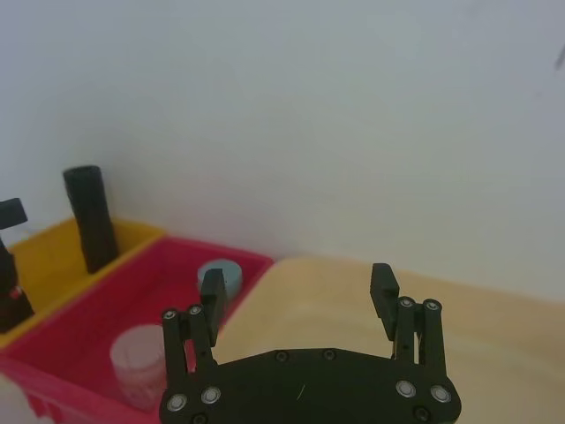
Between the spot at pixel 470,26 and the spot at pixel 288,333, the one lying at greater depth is the spot at pixel 288,333.
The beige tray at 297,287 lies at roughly 44.5cm from the camera.
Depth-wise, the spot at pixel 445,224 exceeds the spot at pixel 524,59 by 7.3cm.
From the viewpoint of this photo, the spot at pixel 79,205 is 47.1cm away.
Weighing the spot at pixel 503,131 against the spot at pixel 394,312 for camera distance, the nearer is the spot at pixel 394,312.
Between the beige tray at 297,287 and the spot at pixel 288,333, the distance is 5.8cm.
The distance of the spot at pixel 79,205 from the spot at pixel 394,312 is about 46.2cm.
